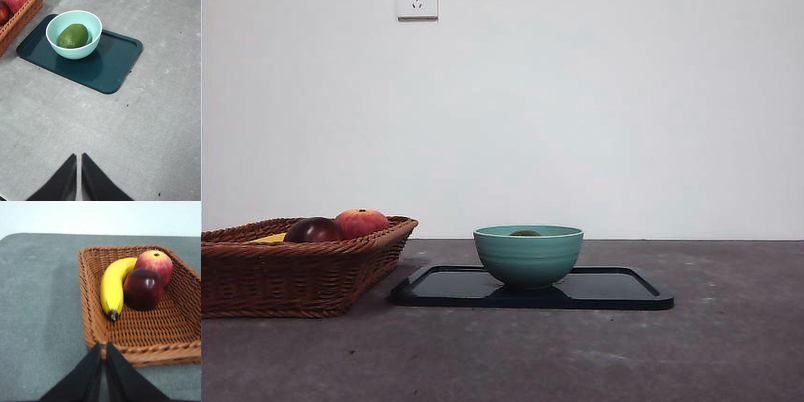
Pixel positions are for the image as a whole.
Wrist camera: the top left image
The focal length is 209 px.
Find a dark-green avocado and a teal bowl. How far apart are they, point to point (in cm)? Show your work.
Dark-green avocado: at (73, 36), depth ≈ 44.3 cm
Teal bowl: at (86, 50), depth ≈ 42.7 cm
Gap in the image plane ≈ 4.3 cm
Depth gap = 44.3 - 42.7 = 1.6 cm
Total distance = sqrt(gap in the image plane^2 + depth gap^2) = sqrt(4.3^2 + 1.6^2) = 4.6 cm
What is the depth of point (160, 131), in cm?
37.6
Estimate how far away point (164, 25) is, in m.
0.51
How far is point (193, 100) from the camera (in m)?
0.40
